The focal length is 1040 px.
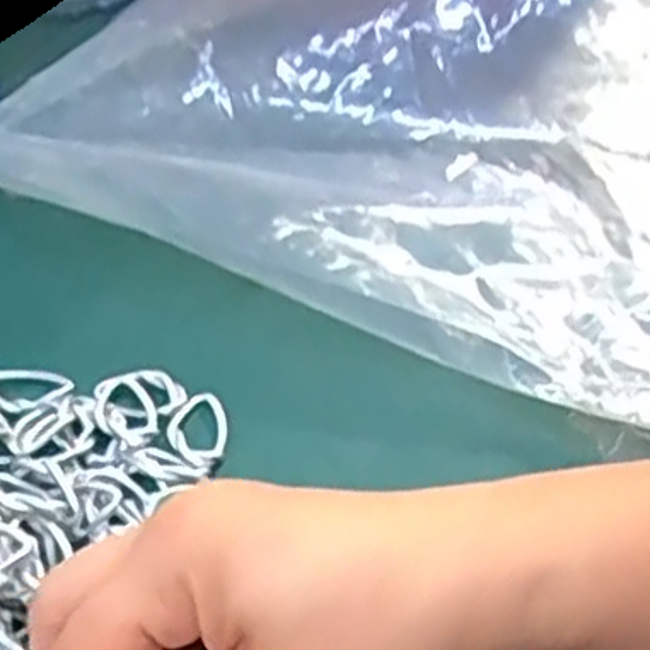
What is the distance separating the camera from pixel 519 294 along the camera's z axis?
1.270 ft

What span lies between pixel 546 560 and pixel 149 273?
228 millimetres

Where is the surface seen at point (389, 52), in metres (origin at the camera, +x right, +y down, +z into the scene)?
(0.029, -0.116, 0.464)

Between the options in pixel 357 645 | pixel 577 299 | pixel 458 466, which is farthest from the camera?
pixel 577 299

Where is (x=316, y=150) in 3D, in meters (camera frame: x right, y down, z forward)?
(-0.003, -0.073, 0.459)

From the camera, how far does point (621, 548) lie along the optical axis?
0.729ft

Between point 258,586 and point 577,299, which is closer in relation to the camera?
point 258,586

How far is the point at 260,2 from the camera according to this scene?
479 millimetres

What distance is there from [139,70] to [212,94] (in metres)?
0.03

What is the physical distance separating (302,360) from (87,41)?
22.7cm

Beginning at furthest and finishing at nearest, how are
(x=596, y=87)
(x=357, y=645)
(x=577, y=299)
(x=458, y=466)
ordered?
(x=596, y=87), (x=577, y=299), (x=458, y=466), (x=357, y=645)

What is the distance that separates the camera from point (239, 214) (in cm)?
42.1

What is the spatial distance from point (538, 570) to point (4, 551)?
0.17 meters

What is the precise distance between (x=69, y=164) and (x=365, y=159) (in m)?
0.12

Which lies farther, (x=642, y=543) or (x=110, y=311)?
(x=110, y=311)

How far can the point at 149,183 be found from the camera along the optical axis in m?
0.43

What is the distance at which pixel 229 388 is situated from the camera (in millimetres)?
372

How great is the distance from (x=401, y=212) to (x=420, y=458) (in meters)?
0.11

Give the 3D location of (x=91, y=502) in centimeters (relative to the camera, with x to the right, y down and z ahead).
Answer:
(-7.3, 5.6, 33.5)

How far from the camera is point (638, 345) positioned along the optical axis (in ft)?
1.22

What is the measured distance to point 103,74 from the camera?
48.3 centimetres

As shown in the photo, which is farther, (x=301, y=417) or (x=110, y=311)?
(x=110, y=311)

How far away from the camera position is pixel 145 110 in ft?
1.56
